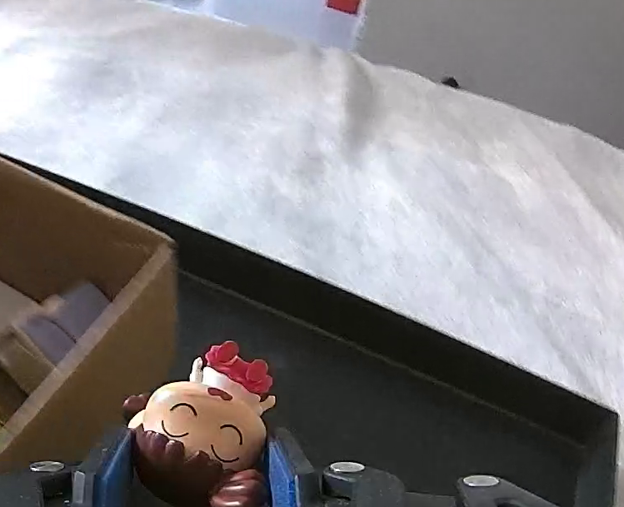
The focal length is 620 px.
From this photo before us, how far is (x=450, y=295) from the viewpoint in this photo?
1.332 feet

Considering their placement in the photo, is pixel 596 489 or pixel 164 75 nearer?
pixel 596 489

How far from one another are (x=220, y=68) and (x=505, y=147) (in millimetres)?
288

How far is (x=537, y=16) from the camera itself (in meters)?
1.418

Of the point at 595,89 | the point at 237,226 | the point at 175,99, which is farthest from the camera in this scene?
the point at 595,89

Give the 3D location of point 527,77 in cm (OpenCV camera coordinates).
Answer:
(57.8, -46.0, 152.3)

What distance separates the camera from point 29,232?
0.845ft

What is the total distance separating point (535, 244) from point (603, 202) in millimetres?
129

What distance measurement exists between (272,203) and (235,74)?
20.8 cm

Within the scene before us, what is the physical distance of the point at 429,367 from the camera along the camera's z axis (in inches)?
13.13

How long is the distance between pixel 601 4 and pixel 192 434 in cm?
159.1

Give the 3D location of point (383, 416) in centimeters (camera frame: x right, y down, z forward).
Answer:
(3.9, 8.3, 31.3)

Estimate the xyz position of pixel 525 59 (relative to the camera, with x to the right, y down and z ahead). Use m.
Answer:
(0.566, -0.499, 1.495)

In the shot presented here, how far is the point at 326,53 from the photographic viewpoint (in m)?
0.656

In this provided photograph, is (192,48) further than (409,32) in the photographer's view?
No

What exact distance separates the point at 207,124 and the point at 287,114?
0.075 m

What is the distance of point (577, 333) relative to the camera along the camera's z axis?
1.333 ft

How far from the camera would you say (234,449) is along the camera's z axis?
4.85 inches

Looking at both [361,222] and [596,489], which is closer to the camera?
[596,489]

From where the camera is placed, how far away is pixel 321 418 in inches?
11.98

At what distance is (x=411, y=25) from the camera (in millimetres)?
1521

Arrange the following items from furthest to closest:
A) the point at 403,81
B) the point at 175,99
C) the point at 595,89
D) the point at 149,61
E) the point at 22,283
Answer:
the point at 595,89 > the point at 403,81 > the point at 149,61 > the point at 175,99 > the point at 22,283

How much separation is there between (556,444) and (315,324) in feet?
0.514
